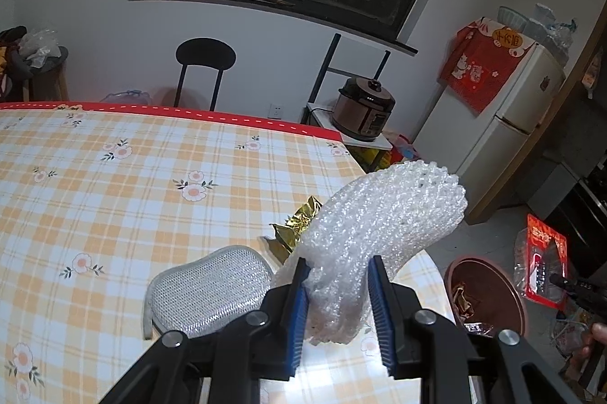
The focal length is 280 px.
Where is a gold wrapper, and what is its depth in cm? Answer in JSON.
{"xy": [287, 233], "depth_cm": 36.0}
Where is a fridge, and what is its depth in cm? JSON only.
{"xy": [475, 145], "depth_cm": 145.4}
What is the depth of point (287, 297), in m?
0.088
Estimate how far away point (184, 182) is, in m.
0.397
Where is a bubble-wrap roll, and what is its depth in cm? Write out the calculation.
Location: (395, 211)
Edge pixels: (325, 203), (398, 271)
Span in pixels = √((398 − 325)² + (271 − 203)²) = 100 px
Actual span ≈ 5.2 cm
Distance = focal length × actual span / span in pixels = 280 × 5.2 / 100 = 14.6 cm
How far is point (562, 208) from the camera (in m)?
2.406
